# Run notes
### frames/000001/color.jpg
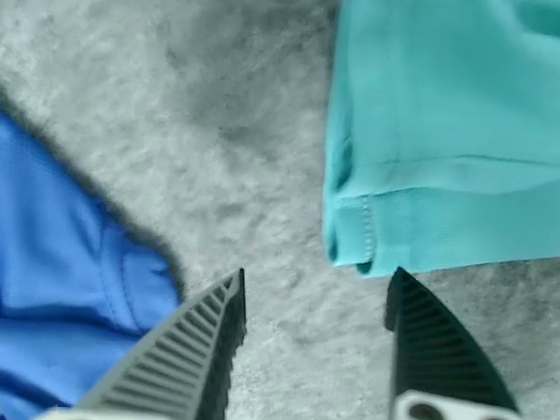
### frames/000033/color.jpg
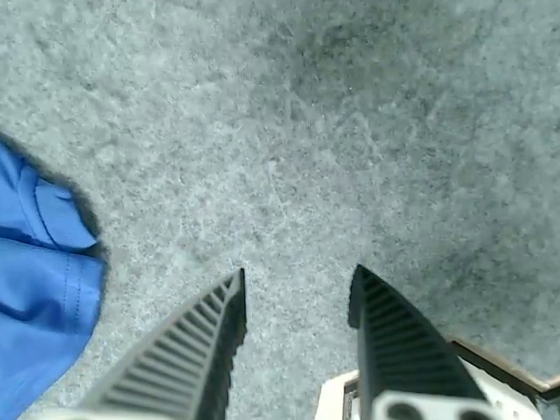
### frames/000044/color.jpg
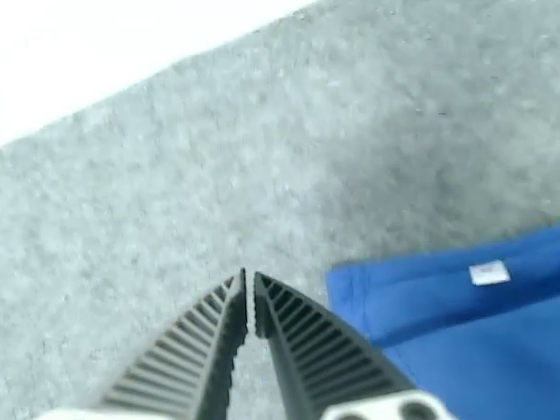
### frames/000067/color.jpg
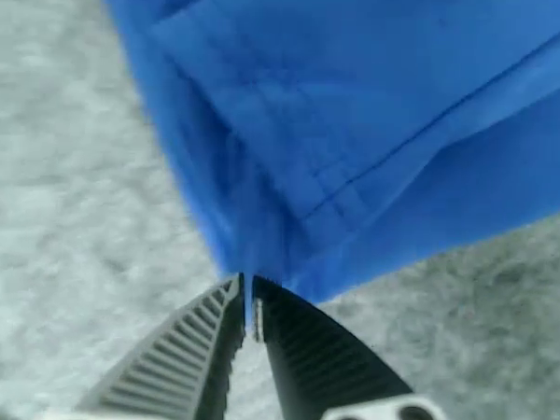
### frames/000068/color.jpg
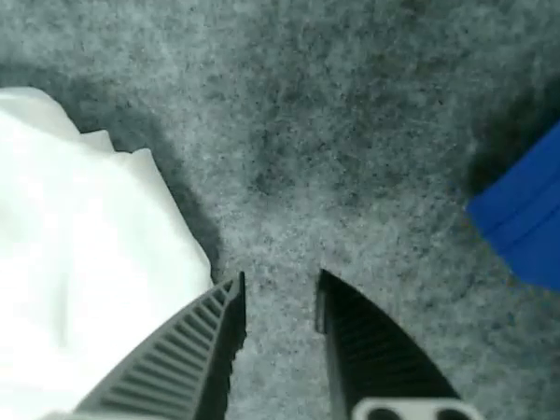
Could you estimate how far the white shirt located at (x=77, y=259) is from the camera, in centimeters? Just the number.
13.7
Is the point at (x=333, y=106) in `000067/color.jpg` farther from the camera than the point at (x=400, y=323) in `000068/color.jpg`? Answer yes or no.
no
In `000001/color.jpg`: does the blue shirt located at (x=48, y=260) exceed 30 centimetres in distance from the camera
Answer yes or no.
no
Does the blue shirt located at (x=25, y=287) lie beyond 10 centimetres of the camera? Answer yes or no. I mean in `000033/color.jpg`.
yes
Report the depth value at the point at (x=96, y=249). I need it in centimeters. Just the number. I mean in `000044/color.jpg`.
27.8
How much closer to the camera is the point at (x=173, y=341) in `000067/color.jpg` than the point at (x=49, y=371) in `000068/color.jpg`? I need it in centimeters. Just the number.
5.9
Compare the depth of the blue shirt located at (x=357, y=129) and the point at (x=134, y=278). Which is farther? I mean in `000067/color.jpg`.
point at (x=134, y=278)
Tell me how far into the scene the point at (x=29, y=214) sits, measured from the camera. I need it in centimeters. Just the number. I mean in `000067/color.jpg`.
14.8
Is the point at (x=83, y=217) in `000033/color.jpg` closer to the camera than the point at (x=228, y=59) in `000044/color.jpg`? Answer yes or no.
yes
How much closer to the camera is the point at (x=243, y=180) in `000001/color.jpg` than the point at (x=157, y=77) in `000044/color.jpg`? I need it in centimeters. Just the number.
14.1
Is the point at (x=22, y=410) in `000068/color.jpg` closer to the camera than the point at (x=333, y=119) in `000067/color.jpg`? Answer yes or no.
no
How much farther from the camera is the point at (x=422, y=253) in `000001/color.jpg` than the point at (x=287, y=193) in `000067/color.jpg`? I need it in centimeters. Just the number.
2.1
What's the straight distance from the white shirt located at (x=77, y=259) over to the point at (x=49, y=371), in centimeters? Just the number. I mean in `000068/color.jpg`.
5.0
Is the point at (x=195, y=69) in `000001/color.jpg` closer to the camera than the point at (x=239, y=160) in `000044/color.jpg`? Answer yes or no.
yes
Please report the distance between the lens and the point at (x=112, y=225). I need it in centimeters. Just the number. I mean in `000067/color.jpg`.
15.0
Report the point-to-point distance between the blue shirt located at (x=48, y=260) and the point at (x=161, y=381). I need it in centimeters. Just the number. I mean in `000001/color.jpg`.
8.7
